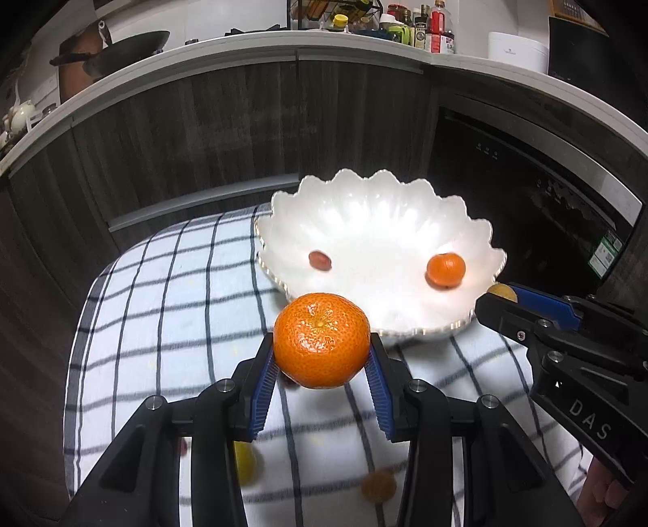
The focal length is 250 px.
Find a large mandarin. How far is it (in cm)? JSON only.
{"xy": [322, 341], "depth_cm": 9.4}
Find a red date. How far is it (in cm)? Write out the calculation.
Location: (320, 260)
Endpoints: (308, 255), (331, 267)
Apparent size = √((331 − 308)² + (267 − 255)²) = 26 px
Physical size ≈ 3.0 cm
Depth = focal length × physical size ÷ apparent size = 250 × 3.0 ÷ 26 = 28.8 cm
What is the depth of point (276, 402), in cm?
19.4
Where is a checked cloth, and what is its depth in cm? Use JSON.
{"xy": [162, 316], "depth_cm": 24.9}
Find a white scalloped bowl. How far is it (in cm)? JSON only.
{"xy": [365, 195], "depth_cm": 36.6}
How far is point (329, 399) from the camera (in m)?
0.20
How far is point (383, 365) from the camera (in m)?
0.09
